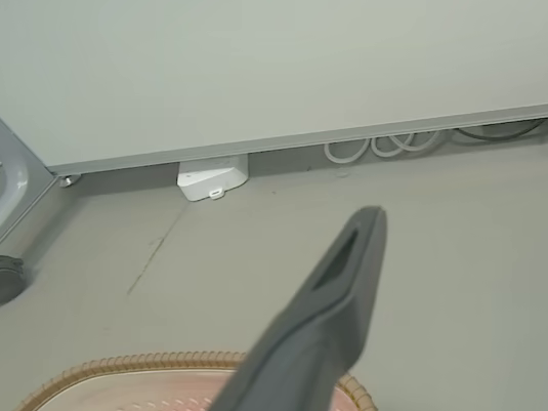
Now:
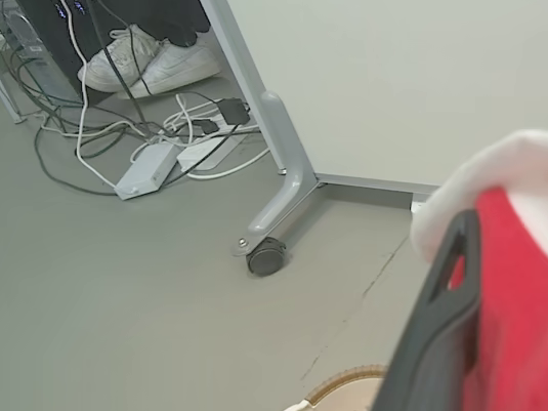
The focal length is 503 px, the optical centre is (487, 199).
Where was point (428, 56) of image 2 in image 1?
out of view
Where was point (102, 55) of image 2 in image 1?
out of view
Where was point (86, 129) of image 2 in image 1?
out of view
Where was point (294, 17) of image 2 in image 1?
out of view
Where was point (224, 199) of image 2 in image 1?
out of view
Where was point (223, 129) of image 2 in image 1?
out of view
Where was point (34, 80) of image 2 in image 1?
out of view
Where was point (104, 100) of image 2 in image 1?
out of view
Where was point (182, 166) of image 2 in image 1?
out of view
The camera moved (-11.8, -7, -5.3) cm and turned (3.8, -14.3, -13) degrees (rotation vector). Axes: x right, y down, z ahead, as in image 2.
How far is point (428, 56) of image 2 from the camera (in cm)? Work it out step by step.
Same point in image 1: out of view, so can't triangulate
Estimated depth ≈ 67.6 cm
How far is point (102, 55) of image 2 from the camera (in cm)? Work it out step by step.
Same point in image 1: out of view, so can't triangulate
Estimated depth ≈ 140.1 cm
